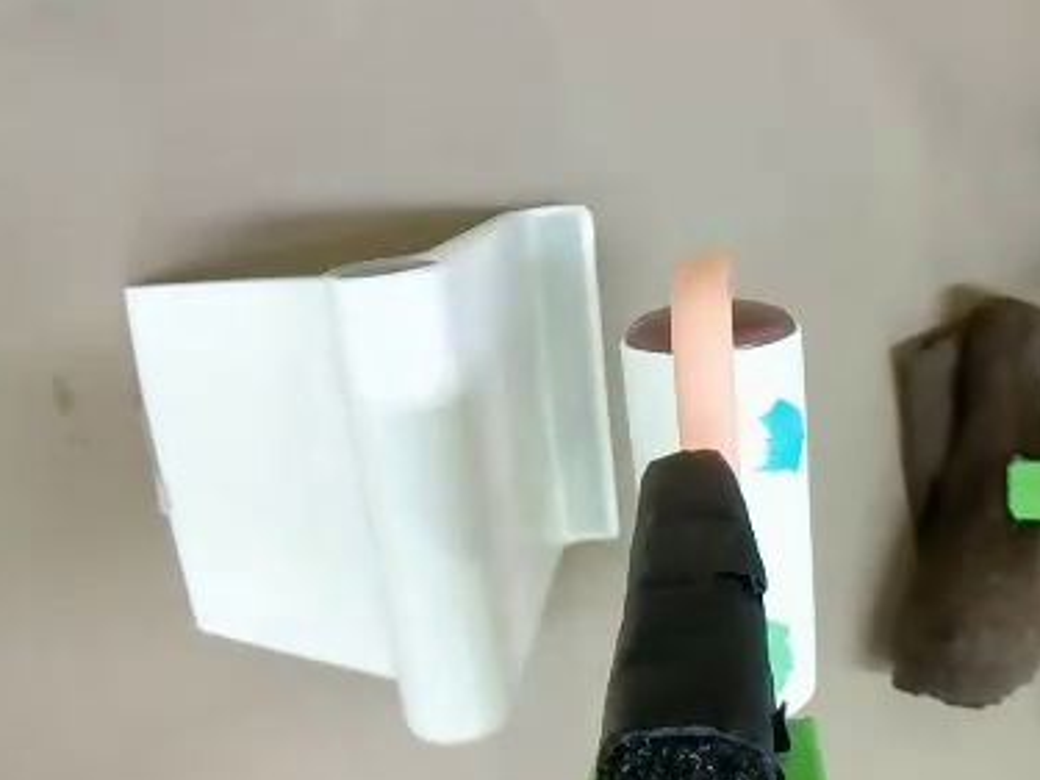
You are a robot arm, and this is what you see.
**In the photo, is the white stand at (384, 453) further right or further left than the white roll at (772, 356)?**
left

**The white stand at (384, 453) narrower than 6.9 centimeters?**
no

